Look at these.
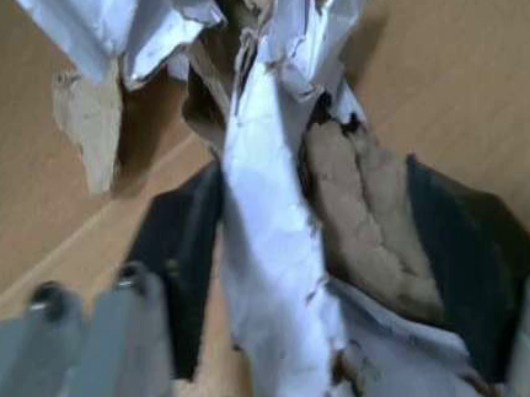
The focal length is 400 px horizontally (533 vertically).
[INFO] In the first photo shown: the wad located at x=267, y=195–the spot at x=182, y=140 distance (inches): 2.2
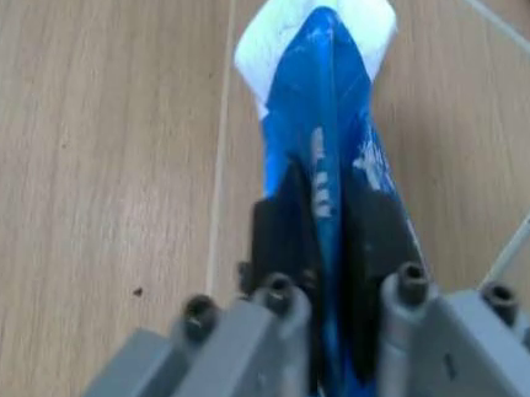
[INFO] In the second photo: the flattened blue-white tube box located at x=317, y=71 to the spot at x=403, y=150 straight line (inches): 1.9
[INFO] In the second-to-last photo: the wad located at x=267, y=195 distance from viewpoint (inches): 4.3
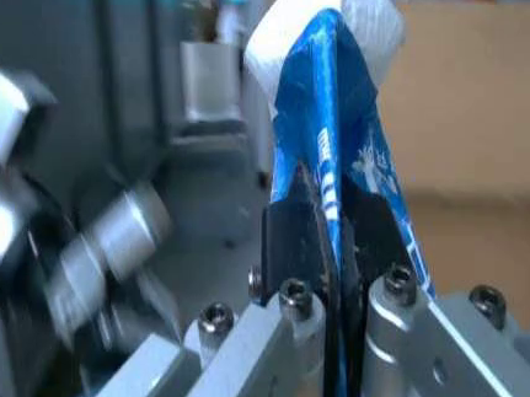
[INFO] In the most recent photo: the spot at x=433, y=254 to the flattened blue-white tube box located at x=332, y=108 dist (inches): 18.2
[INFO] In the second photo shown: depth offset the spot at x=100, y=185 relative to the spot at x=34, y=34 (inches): -1.0
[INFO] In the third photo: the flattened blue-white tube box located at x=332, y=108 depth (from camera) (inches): 4.6
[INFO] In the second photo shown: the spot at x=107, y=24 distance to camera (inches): 6.8
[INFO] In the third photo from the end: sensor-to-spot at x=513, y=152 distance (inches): 5.4
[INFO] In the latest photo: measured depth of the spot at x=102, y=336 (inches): 10.6
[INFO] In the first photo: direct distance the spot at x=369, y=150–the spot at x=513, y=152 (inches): 2.0
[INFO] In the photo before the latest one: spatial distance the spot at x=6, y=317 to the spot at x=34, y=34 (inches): 3.7
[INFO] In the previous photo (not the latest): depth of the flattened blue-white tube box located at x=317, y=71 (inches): 4.5
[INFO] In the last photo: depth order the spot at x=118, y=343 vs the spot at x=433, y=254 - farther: spot at x=433, y=254
